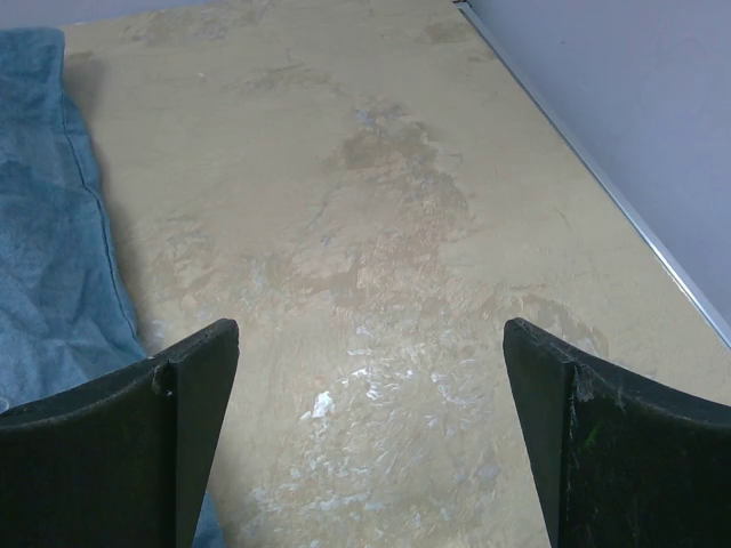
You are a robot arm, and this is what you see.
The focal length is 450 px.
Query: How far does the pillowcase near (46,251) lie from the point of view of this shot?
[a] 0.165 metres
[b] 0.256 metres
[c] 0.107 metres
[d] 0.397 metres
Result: b
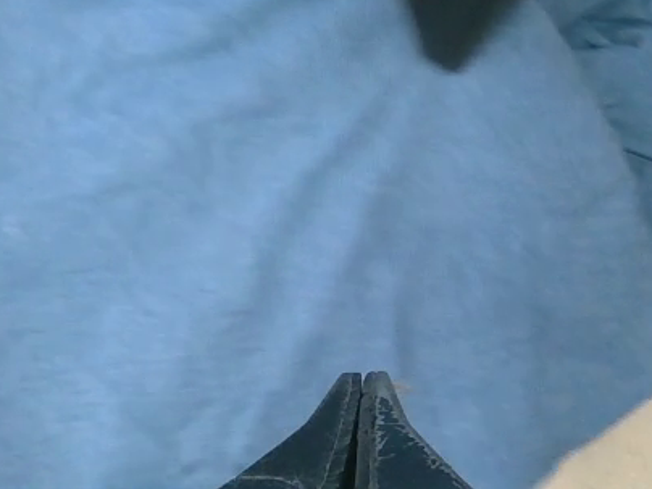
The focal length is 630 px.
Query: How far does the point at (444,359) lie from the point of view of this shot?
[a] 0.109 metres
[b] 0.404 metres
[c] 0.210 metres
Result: c
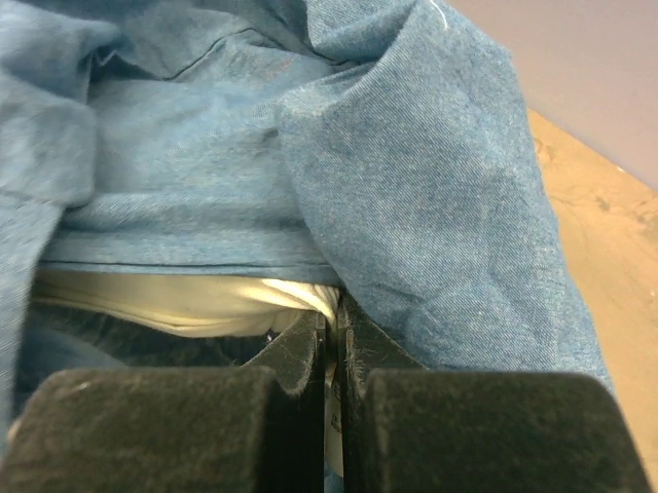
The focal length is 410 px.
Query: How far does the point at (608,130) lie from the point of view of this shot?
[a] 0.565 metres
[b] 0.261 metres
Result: a
